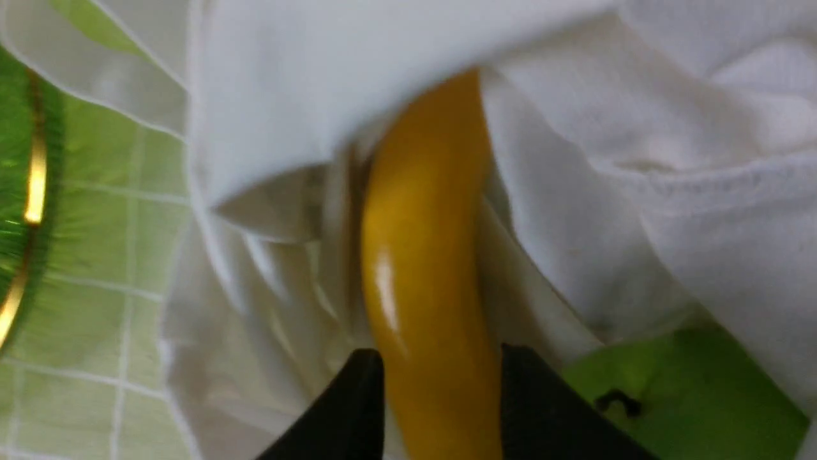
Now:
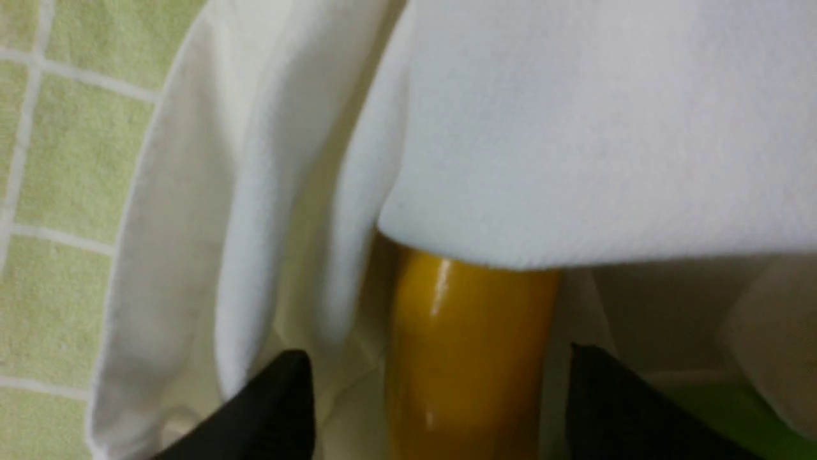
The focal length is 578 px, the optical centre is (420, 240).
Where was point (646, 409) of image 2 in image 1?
on the gripper
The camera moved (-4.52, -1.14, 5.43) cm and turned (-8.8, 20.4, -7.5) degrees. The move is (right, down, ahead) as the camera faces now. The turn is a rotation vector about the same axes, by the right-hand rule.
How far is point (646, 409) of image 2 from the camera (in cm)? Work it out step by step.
Same point in image 1: it moves with the camera, so can't triangulate
Estimated depth ≈ 8.8 cm
